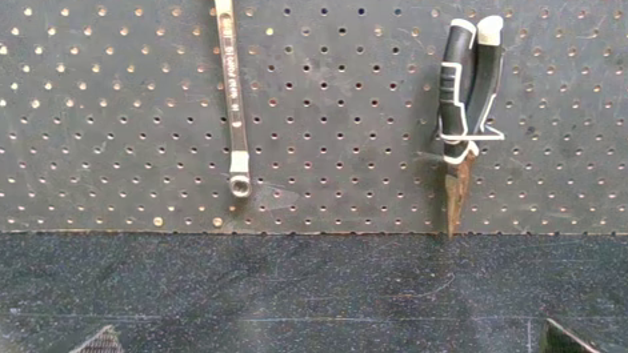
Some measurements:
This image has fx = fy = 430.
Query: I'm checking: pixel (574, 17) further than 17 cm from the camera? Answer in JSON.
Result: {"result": true}
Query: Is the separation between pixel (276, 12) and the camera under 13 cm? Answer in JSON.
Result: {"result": false}
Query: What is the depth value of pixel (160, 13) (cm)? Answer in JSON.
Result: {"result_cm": 30.6}
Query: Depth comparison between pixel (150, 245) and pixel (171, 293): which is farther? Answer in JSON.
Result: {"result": "pixel (150, 245)"}
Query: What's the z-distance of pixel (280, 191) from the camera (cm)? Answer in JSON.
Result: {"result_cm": 36.4}
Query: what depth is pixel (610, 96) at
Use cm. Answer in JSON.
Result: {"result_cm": 32.6}
